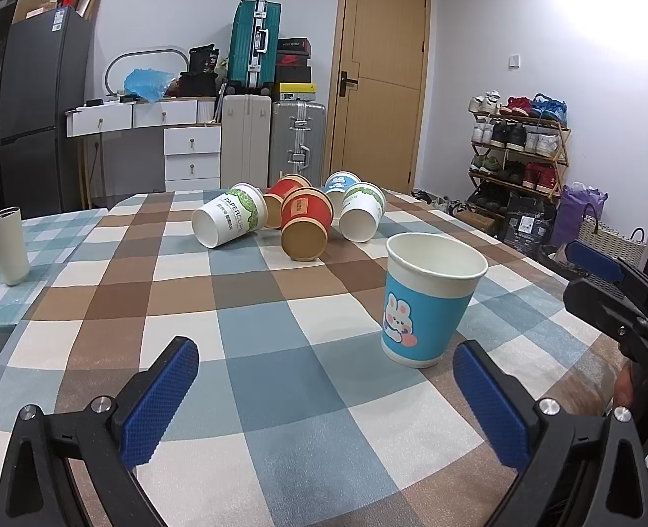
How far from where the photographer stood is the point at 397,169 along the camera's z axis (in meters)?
2.862

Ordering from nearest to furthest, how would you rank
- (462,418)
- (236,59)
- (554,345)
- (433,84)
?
(462,418)
(554,345)
(236,59)
(433,84)

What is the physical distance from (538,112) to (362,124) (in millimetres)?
1535

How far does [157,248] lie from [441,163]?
112.87 inches

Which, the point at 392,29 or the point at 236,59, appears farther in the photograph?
the point at 392,29

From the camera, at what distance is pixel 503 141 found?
5.622 ft

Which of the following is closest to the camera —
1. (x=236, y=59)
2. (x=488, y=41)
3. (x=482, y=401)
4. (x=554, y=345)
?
(x=482, y=401)

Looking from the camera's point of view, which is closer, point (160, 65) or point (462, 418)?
point (462, 418)

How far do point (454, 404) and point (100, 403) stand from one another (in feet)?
0.709

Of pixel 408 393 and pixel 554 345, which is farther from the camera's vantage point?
pixel 554 345

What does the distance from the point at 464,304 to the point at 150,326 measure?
0.874 feet

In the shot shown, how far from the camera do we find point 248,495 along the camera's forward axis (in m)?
0.126

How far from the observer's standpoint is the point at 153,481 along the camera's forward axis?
12.0 cm

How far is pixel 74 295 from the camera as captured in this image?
27.2cm

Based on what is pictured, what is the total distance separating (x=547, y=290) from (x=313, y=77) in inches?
97.81

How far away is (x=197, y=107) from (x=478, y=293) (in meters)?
1.815

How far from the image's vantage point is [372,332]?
27.2cm

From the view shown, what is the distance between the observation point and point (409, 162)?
113.56 inches

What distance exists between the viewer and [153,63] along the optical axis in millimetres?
1640

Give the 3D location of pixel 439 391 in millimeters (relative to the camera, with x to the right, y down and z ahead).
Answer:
(88, 98, 207)

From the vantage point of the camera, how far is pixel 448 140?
2.592 metres

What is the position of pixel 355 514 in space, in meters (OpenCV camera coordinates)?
(0.016, 0.133, 0.120)

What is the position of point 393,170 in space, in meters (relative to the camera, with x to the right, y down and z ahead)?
(0.678, -0.907, 2.845)
